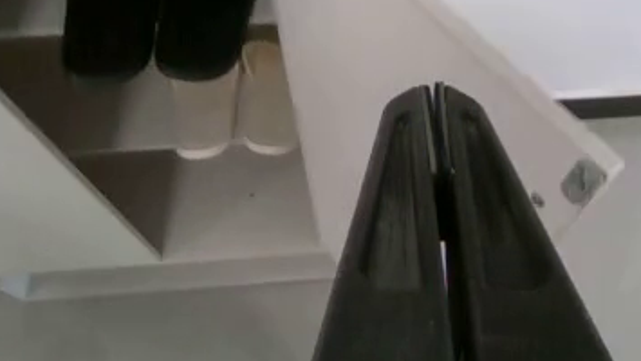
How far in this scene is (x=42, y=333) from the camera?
111.1 cm

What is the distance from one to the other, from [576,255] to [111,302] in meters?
0.850

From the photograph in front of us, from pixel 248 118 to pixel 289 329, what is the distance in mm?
440

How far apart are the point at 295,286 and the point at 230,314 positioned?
4.84 inches

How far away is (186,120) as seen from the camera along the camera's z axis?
80.4 centimetres

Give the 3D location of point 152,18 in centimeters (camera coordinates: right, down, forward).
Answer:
(-15.1, -14.8, 54.8)

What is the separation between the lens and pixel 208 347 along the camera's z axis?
42.19 inches

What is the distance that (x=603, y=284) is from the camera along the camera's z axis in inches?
41.27

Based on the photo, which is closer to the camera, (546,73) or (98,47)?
(98,47)

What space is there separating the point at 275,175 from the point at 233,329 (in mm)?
284

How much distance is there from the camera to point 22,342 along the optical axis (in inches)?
43.72

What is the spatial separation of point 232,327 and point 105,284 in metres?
0.243

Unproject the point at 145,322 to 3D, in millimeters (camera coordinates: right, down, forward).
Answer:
(-303, 246, 1099)

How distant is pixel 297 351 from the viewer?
1.051 m

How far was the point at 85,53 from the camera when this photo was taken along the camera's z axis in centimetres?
53.7

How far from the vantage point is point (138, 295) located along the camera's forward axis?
1118mm

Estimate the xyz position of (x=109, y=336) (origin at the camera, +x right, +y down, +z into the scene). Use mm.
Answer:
(-362, 269, 1096)

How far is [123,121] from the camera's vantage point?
0.828 meters
